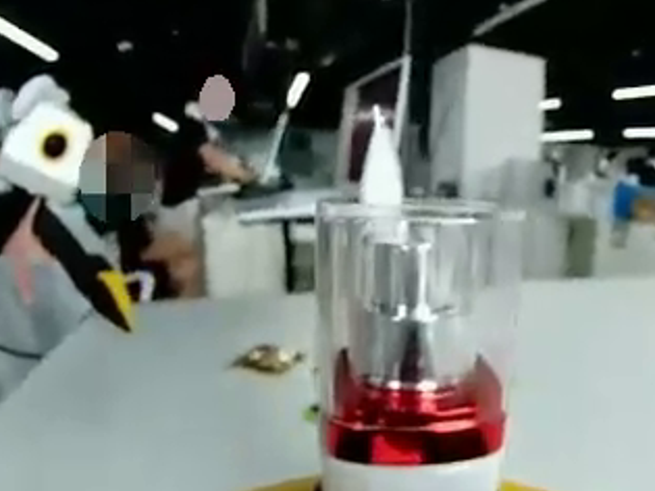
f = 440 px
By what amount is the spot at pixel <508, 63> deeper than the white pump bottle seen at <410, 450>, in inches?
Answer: ~164.7 inches
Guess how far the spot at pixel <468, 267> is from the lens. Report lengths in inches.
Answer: ~3.0 inches
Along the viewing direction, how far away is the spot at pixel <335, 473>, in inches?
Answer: ~3.2 inches
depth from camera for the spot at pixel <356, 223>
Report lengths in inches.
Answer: ~3.2 inches
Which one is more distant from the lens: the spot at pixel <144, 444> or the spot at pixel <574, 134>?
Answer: the spot at pixel <574, 134>
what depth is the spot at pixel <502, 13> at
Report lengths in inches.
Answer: ~144.5 inches
